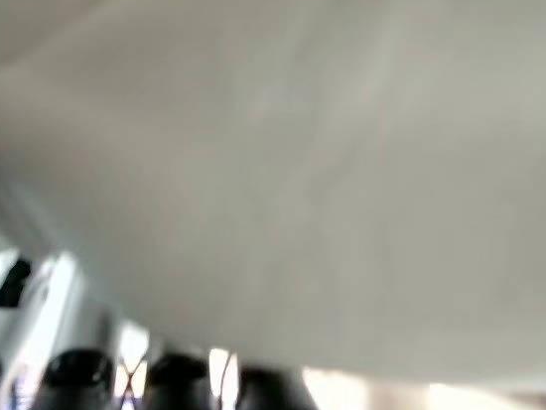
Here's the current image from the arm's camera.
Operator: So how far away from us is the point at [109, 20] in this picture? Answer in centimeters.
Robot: 7.4 cm
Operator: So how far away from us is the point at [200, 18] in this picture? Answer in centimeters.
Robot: 8.0 cm
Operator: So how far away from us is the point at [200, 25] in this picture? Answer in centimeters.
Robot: 8.0 cm
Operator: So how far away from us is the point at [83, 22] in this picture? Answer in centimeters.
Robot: 7.3 cm
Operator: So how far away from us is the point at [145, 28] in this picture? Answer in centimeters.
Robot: 7.6 cm
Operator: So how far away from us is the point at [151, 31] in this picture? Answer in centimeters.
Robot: 7.7 cm
